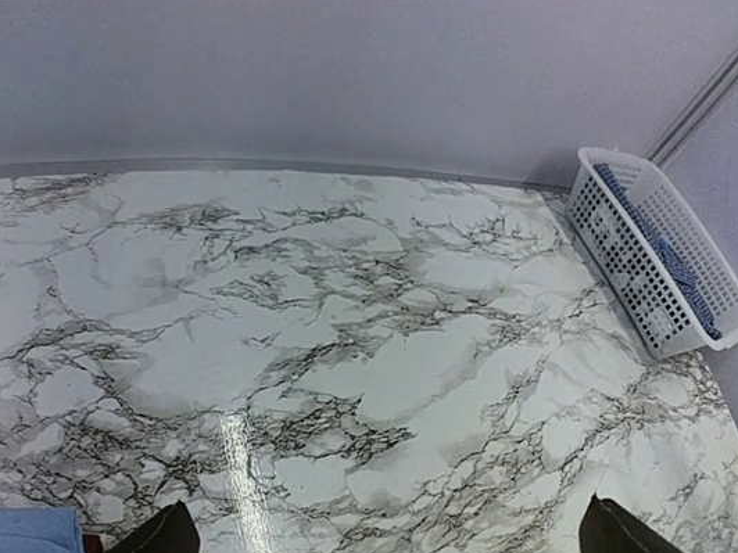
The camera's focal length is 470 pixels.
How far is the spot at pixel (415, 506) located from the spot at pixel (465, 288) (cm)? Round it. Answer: 25 centimeters
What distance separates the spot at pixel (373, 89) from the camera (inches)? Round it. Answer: 20 inches
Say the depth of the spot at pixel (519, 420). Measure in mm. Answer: 433 millimeters
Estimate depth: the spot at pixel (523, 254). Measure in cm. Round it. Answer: 59 centimeters
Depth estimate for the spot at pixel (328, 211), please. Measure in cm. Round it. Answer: 51 centimeters
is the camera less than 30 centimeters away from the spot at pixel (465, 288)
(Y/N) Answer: N
